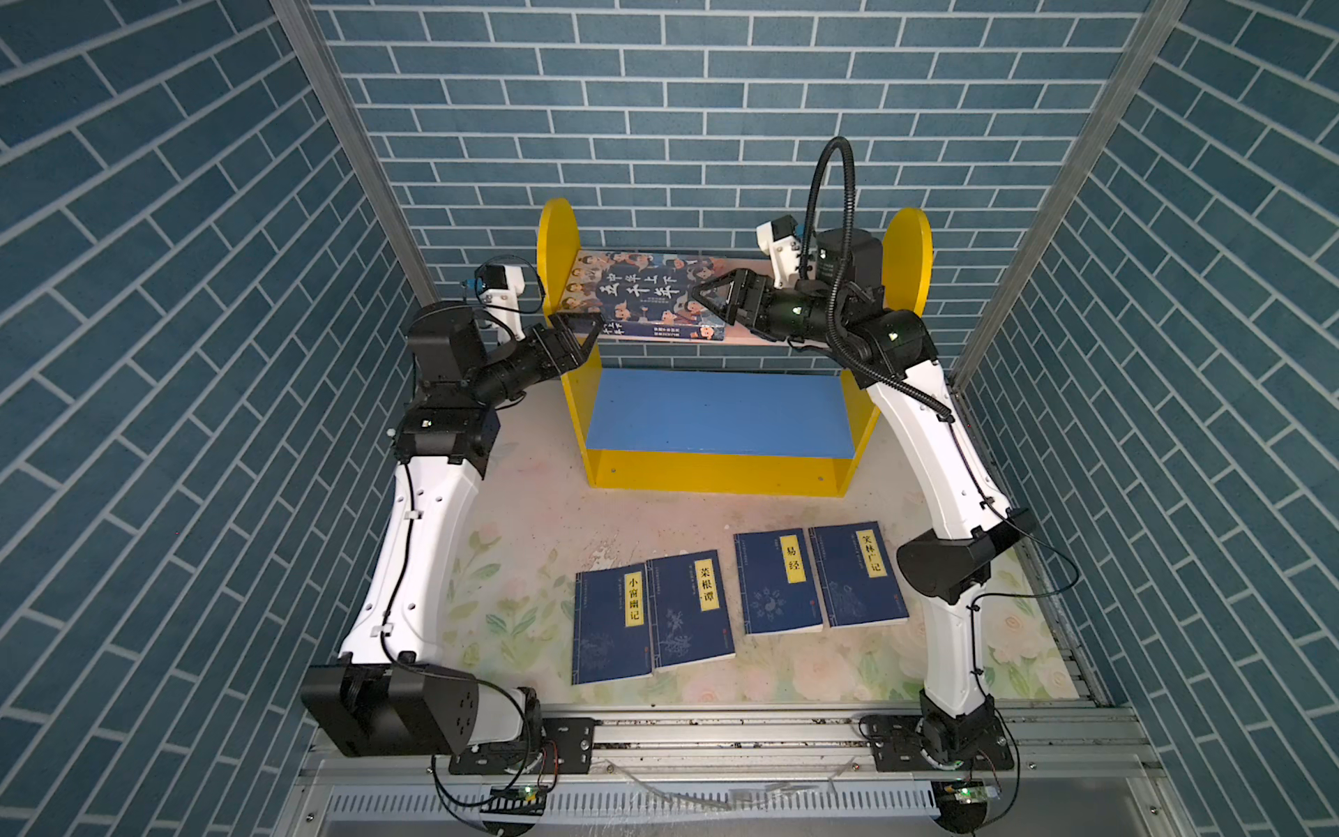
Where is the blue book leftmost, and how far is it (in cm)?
(611, 605), 88.2 cm
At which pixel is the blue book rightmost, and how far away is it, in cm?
(859, 584), 90.7 cm
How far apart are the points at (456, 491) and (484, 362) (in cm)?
14.8
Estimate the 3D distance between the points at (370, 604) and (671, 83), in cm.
81.0
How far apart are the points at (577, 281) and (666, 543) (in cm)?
50.0
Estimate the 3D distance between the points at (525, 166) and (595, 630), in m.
0.808
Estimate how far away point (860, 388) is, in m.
0.566
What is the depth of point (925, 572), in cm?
55.4
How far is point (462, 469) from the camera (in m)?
0.484
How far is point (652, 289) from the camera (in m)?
0.757
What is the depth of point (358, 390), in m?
0.874
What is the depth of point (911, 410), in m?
0.518
